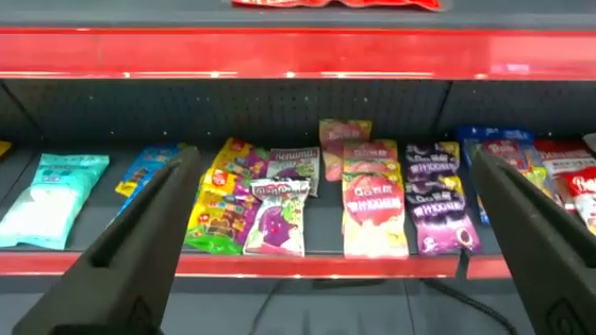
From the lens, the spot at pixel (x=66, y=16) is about 30cm away.
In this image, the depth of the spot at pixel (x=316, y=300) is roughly 92cm.
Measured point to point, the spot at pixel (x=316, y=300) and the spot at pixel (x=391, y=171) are 45cm apart.
